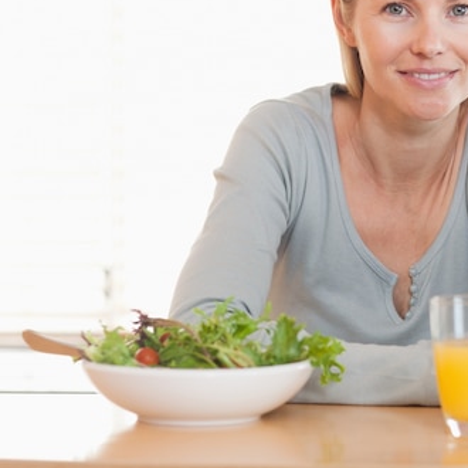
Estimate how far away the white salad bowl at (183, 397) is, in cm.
143.7
